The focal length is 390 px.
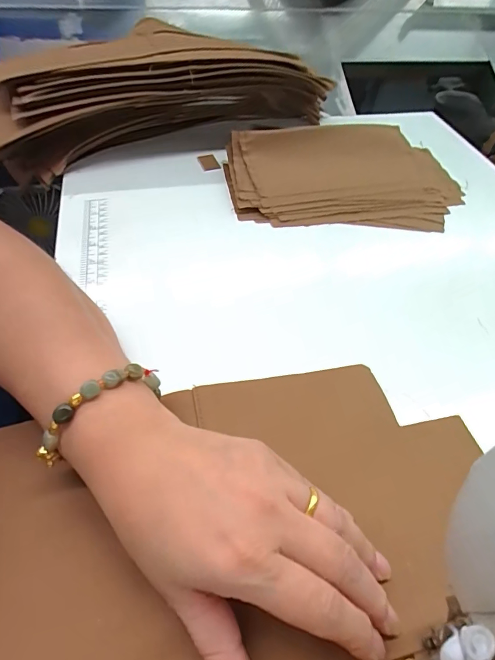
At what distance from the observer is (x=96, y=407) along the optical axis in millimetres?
213

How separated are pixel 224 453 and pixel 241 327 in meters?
0.31

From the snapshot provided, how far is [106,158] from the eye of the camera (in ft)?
1.50

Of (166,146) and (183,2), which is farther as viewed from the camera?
(183,2)

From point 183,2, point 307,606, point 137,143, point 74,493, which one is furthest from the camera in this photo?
point 183,2

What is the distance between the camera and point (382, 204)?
431 millimetres

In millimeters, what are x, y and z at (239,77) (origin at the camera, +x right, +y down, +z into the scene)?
(-10, -290, 453)

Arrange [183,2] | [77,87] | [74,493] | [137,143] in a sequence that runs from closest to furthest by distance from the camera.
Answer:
[74,493], [77,87], [137,143], [183,2]

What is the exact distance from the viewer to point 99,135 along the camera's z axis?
1.446ft

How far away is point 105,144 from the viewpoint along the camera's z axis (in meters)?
0.45

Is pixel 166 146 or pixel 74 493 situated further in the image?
pixel 166 146

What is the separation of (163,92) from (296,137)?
0.16 metres

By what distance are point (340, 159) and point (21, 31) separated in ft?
2.16

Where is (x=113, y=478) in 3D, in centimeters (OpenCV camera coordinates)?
(-6.7, 7.4, 19.7)

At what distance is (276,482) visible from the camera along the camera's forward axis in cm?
18.9

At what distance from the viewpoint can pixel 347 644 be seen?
0.17 m

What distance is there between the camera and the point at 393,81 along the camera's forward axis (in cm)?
85.8

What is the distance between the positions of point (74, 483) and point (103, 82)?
0.39 m

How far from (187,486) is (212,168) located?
1.282 ft

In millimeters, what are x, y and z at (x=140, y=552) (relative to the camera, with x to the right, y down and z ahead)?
(-51, 104, 186)

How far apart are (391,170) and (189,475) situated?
0.41 meters

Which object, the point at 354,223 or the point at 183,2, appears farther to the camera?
the point at 183,2

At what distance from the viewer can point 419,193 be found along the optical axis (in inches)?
17.33
